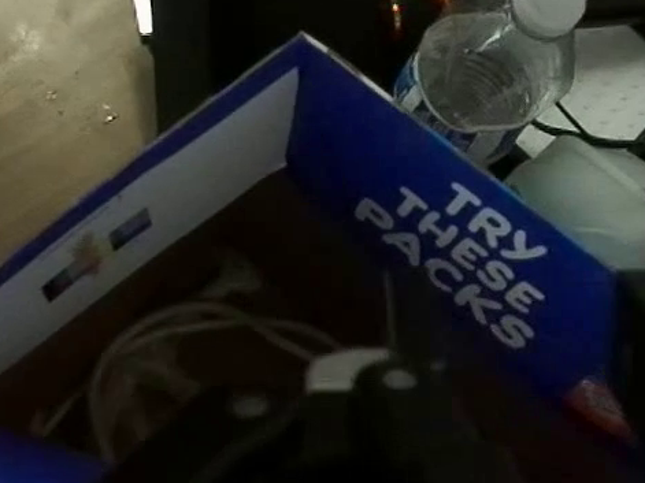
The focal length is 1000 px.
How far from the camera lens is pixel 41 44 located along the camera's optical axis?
0.543 metres

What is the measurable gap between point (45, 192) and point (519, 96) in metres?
0.245

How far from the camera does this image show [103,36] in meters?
0.552

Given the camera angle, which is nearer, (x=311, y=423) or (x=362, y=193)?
(x=311, y=423)

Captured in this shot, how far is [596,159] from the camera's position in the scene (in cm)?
45.3

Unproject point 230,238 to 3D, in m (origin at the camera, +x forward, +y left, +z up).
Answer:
(0.508, 0.046, 0.002)

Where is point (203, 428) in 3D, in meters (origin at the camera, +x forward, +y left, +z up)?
(0.119, 0.014, -0.022)

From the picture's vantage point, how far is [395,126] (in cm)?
31.1

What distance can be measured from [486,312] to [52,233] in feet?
0.513

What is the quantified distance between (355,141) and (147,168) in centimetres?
7.3

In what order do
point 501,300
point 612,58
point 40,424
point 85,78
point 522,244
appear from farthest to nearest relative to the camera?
point 612,58 → point 85,78 → point 40,424 → point 501,300 → point 522,244

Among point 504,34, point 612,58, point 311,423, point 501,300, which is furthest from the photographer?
point 612,58

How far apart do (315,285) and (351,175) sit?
0.409 ft

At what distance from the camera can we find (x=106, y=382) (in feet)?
1.589

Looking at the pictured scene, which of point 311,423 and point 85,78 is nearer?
point 311,423

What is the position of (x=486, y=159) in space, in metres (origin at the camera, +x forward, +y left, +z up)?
(0.460, -0.076, 0.038)

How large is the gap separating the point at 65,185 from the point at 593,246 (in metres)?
0.266

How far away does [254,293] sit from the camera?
0.514 metres

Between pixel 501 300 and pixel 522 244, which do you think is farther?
pixel 501 300

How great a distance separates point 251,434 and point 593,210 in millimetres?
360

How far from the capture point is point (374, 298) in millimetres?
421

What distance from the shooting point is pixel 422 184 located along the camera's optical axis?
0.325 metres

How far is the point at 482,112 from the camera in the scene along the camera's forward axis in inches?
17.11
